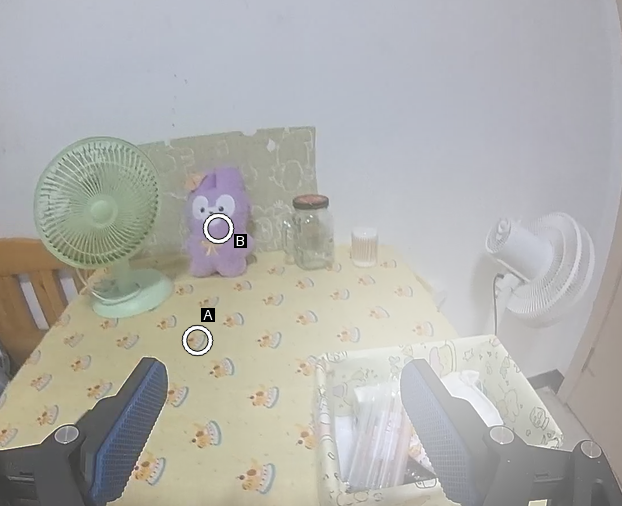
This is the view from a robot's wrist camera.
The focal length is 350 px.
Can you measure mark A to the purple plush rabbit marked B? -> 24.3 centimetres.
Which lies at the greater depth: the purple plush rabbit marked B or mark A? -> The purple plush rabbit marked B.
